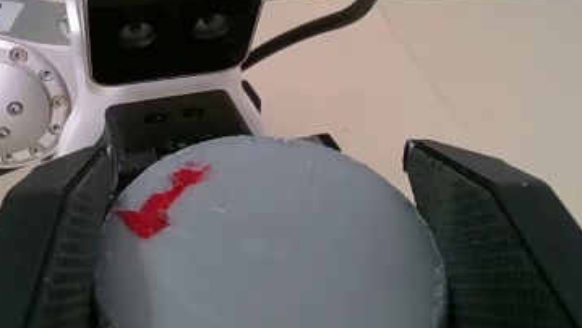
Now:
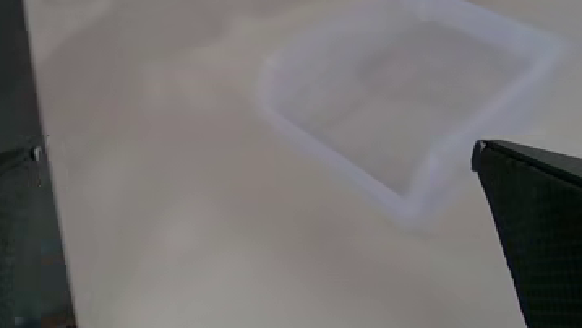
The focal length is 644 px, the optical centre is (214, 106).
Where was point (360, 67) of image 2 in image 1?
out of view
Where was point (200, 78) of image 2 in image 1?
out of view
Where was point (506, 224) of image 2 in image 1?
on the gripper
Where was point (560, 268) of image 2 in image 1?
on the gripper
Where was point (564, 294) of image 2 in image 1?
on the gripper
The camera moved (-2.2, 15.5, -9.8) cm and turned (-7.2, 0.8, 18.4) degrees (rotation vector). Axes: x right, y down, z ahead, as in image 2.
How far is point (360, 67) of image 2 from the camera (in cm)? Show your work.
Match in image 1: out of view, so can't triangulate
Estimated depth ~ 36.2 cm
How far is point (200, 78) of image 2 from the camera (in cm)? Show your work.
Match in image 1: out of view, so can't triangulate
Estimated depth ~ 39.5 cm
